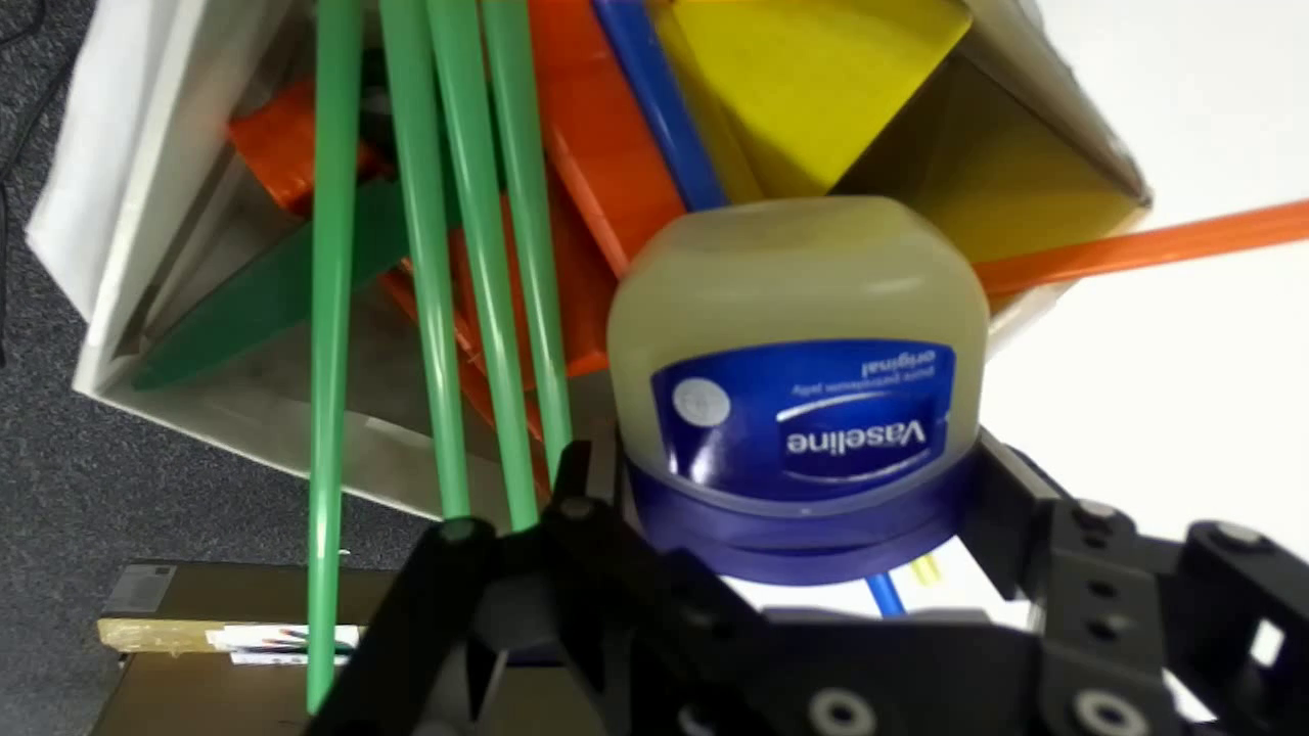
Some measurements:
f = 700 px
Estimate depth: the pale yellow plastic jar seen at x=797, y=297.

12.0 cm

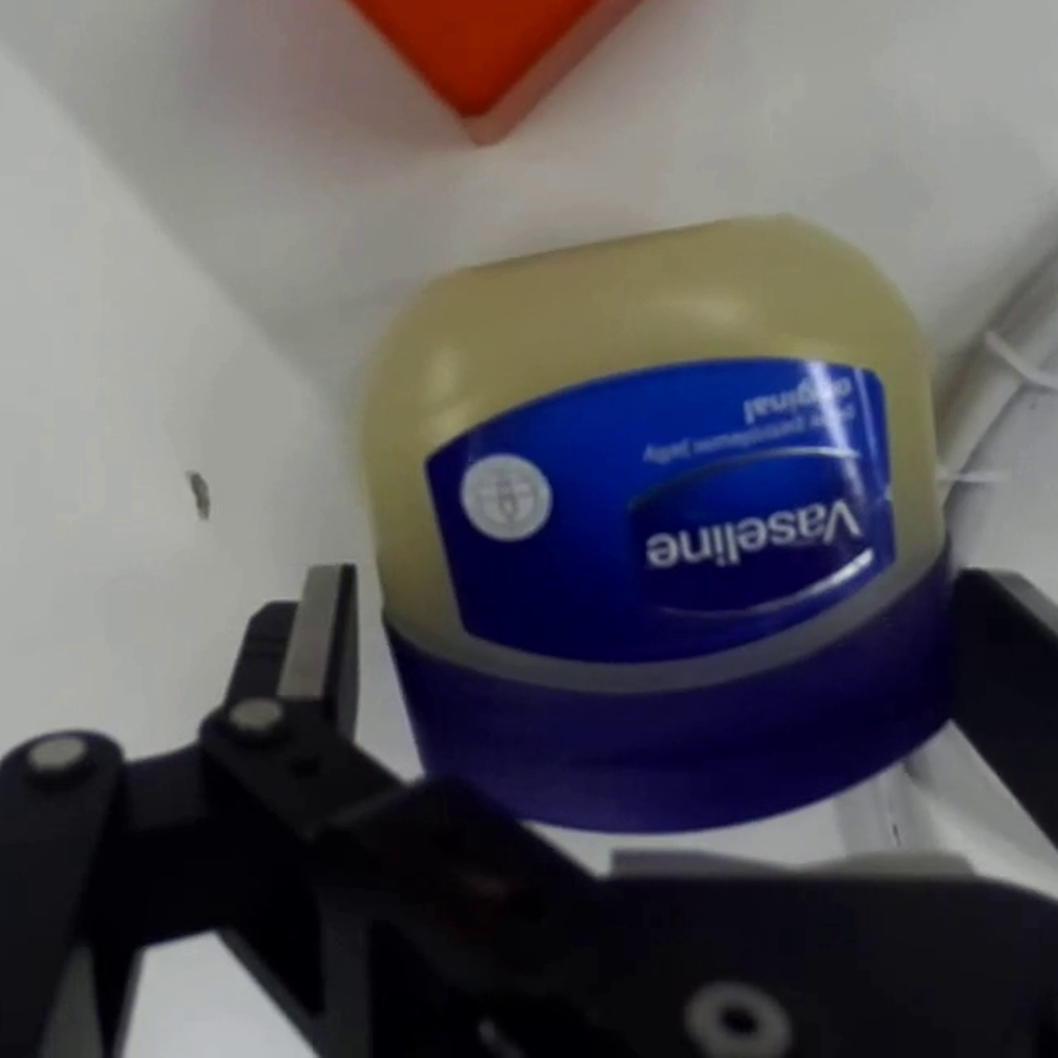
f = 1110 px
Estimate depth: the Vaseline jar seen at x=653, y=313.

12.6 cm

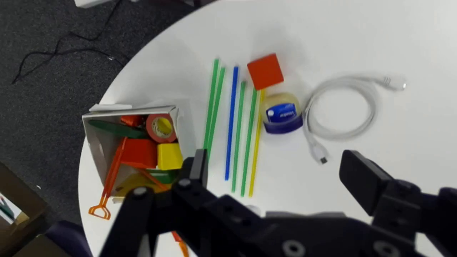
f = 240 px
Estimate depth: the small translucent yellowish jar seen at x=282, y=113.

43.3 cm

